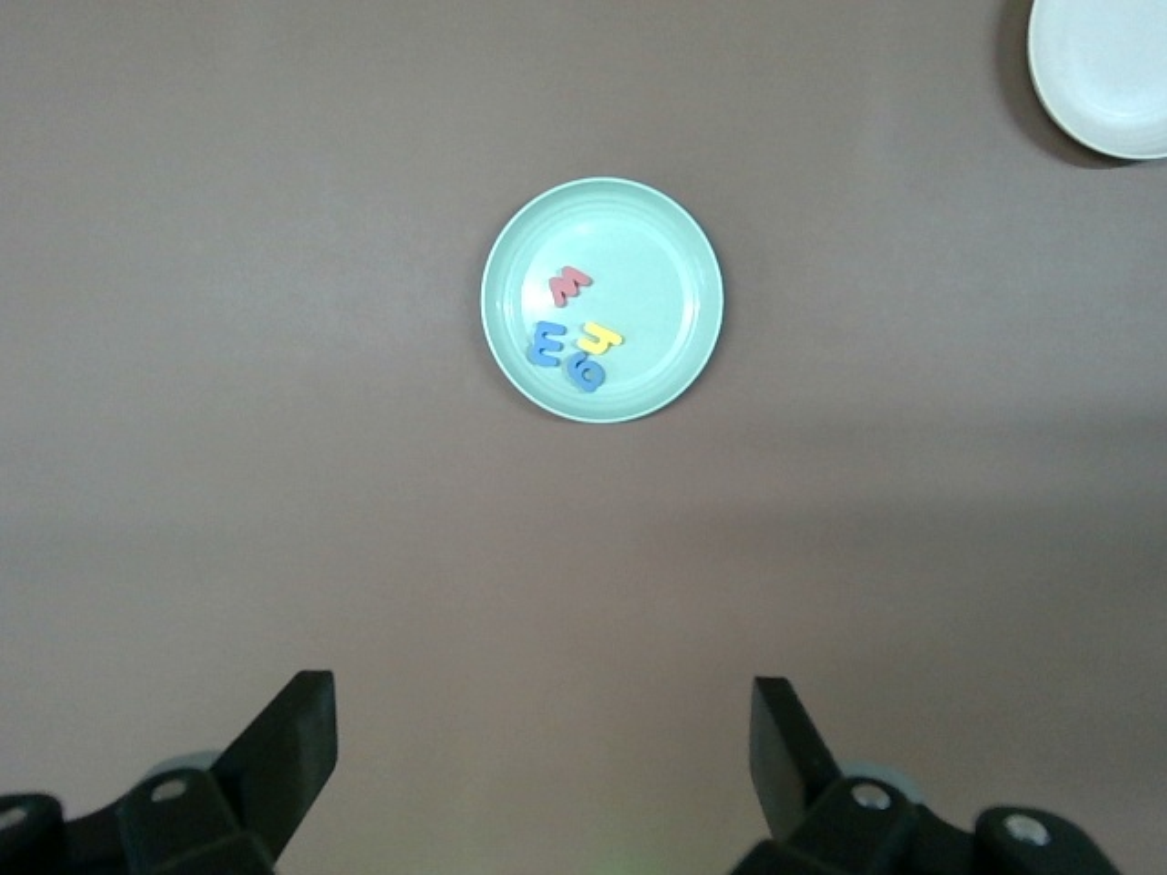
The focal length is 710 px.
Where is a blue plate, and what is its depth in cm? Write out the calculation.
Location: (602, 281)
Edges: (602, 179), (602, 422)
Span in pixels = 422 - 179 = 243 px
True span: about 19.9 cm
Distance = focal length * true span / span in pixels = 710 * 19.9 / 243 = 58.1 cm
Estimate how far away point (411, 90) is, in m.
0.59
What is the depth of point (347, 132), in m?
0.59
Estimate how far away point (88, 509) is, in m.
0.64
